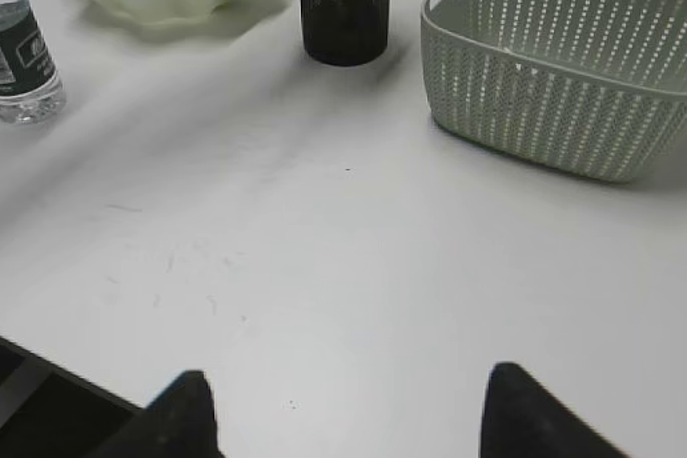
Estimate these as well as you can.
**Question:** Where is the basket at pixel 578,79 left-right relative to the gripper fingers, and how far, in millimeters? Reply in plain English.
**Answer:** The left/right displacement of the basket at pixel 578,79 relative to the tool tip is 149mm to the right.

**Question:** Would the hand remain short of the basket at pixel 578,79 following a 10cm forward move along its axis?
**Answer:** Yes.

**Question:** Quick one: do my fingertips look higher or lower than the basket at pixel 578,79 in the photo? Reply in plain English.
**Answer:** The fingertips are lower in the photo.

